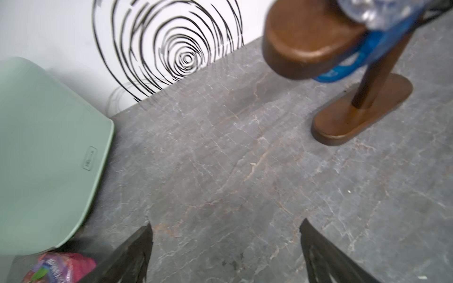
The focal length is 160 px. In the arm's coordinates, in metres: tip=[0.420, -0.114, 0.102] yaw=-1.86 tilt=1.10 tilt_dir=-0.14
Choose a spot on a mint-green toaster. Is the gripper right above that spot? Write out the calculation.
Mint-green toaster: at (48, 151)
Going straight down, the gripper lands at: (249, 245)
Error right in the image ≈ -0.245 m
Error up in the image ≈ 0.099 m
Image right, in the arm's axes = (cos(yaw), sin(yaw)) = (cos(-1.86), sin(-1.86)) = (-0.285, -0.958)
Image up, in the arm's axes = (-sin(yaw), cos(yaw)) = (0.958, -0.285)
Move = error right × image right + error up × image up = -0.245 × (-0.285, -0.958) + 0.099 × (0.958, -0.285) = (0.165, 0.206) m
Target = tip + move = (0.420, -0.114) + (0.165, 0.206) = (0.585, 0.092) m
Distance to move = √(0.165² + 0.206²) = 0.264 m
Lined up (within 0.02 m)? 0.264 ≥ 0.02, so no
